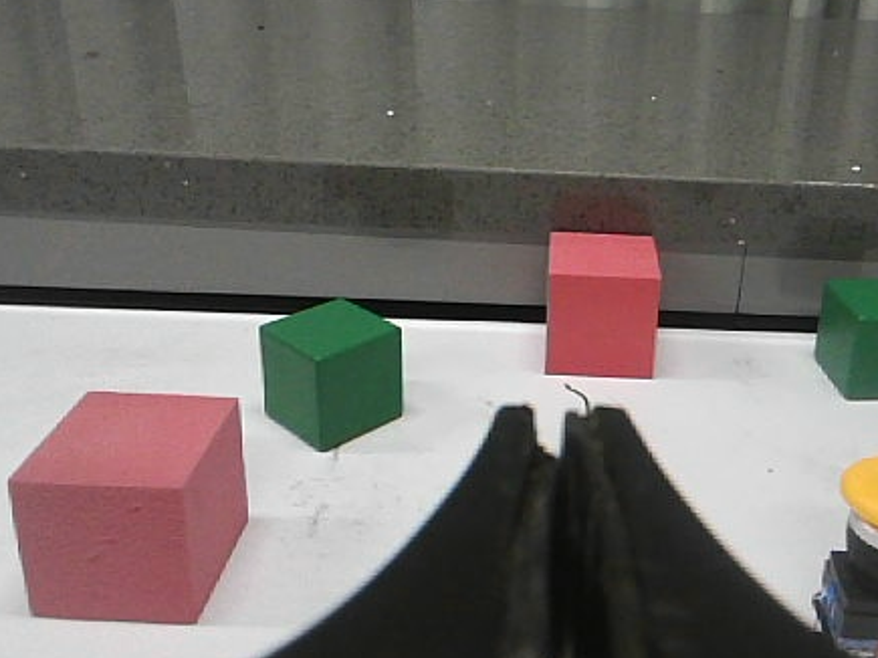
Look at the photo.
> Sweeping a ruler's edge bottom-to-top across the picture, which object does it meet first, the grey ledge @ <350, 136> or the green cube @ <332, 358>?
the green cube
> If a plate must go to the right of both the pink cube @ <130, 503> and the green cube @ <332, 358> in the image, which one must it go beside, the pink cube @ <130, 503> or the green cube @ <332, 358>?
the green cube
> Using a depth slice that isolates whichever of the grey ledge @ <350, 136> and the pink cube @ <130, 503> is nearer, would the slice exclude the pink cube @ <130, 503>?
no
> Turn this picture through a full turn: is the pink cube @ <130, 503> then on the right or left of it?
left
